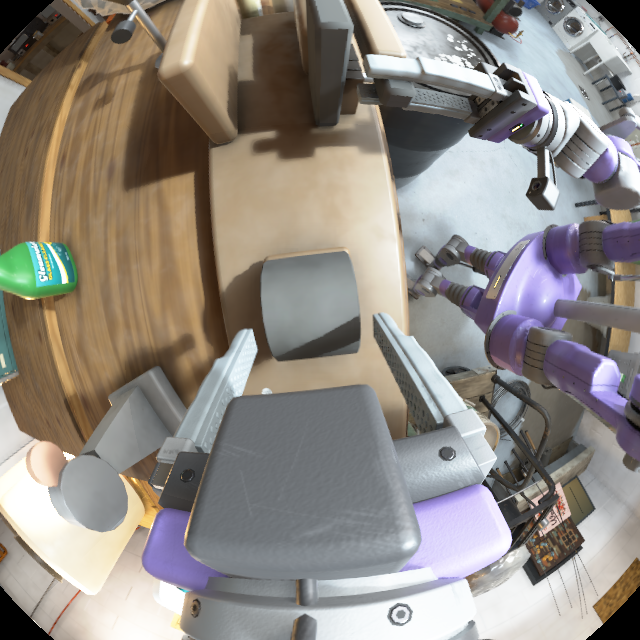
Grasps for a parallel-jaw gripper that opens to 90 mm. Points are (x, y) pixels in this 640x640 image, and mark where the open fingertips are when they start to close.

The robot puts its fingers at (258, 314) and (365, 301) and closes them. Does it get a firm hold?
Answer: Yes

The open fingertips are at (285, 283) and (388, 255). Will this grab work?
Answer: No

